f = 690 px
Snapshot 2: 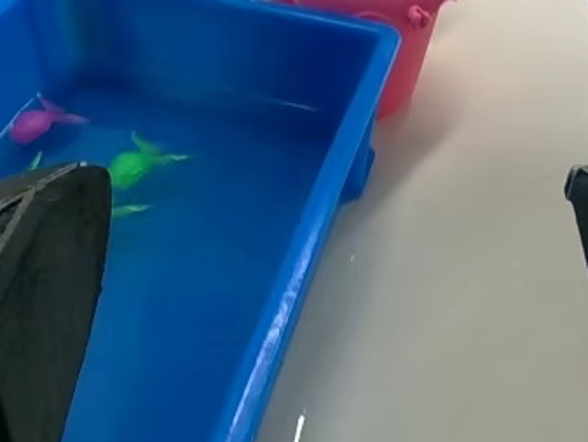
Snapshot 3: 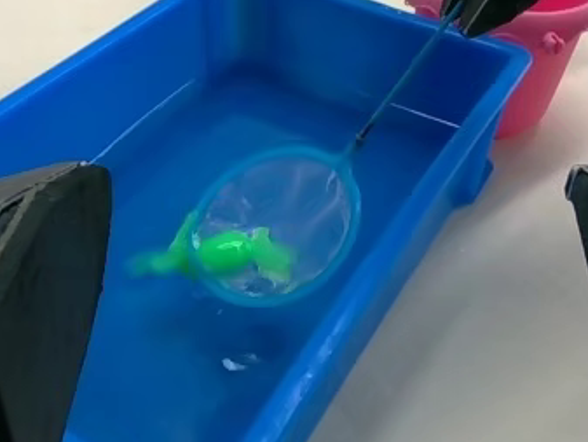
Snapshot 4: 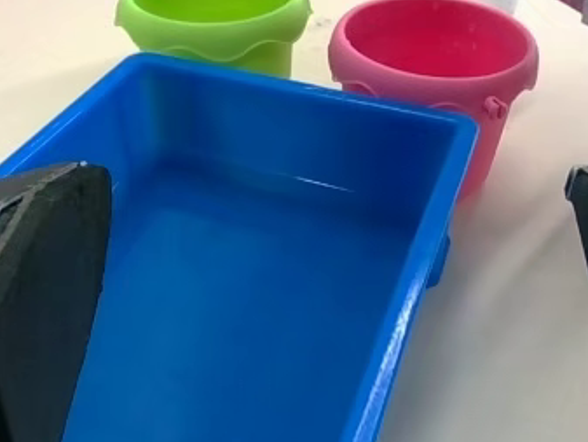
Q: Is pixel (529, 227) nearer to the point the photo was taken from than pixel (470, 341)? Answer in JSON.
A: {"answer": false}
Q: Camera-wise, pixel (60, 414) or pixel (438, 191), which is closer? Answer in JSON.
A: {"answer": "pixel (60, 414)"}
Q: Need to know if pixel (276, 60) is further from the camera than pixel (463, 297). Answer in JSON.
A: {"answer": true}
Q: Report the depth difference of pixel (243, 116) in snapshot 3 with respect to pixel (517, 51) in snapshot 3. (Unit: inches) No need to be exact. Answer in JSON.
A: {"answer_in": 4}
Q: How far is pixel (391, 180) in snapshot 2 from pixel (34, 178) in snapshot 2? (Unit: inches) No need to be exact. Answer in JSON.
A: {"answer_in": 11}
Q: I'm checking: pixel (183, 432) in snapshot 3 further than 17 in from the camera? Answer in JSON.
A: {"answer": false}
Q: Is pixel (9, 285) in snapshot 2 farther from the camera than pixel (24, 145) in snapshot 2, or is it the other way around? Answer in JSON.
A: {"answer": "pixel (24, 145) in snapshot 2"}
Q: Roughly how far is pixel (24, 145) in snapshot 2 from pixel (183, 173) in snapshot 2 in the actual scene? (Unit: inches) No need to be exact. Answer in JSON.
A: {"answer_in": 3}
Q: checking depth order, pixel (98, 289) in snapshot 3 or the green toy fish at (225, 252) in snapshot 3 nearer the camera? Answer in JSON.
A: {"answer": "pixel (98, 289) in snapshot 3"}
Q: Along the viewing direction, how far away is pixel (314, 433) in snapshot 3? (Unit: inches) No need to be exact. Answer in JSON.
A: {"answer_in": 9}
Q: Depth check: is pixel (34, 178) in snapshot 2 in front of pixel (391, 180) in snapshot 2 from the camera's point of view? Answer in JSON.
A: {"answer": true}
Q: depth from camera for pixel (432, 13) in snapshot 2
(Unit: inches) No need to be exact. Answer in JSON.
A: {"answer_in": 13}
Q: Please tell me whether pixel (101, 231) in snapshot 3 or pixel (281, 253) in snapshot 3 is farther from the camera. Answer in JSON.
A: {"answer": "pixel (281, 253) in snapshot 3"}
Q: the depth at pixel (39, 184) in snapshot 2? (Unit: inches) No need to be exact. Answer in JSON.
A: {"answer_in": 3}
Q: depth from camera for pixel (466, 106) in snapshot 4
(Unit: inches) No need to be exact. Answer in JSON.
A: {"answer_in": 12}
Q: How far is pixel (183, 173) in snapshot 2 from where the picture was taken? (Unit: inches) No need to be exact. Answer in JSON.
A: {"answer_in": 12}
